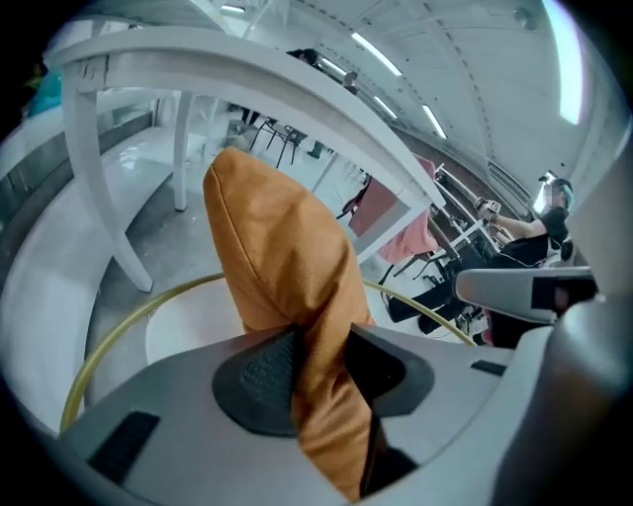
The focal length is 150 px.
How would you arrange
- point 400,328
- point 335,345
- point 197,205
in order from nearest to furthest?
1. point 335,345
2. point 197,205
3. point 400,328

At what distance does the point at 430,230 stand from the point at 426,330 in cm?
98.3

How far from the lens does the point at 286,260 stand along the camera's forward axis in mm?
107

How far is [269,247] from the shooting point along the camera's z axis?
0.353ft

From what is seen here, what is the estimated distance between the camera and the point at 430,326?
1159 millimetres

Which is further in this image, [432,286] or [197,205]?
[432,286]

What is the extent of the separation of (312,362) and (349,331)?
0.04 meters

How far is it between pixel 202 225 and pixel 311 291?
0.90m

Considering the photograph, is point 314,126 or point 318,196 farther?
point 318,196

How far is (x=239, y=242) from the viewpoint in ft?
0.34

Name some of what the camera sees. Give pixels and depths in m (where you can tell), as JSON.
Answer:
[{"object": "cushion", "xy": [282, 257], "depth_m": 0.107}, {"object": "white table", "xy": [248, 79]}]

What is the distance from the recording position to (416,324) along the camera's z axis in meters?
1.24

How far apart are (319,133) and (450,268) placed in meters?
2.50

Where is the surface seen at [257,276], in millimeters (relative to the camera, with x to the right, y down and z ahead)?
(-44, 17, 104)

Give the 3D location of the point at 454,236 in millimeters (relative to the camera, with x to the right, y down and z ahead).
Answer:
(3404, -391, 2981)

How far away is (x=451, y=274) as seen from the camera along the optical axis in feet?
5.58

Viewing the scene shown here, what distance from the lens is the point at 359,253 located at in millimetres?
458

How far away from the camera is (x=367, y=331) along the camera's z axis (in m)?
0.10
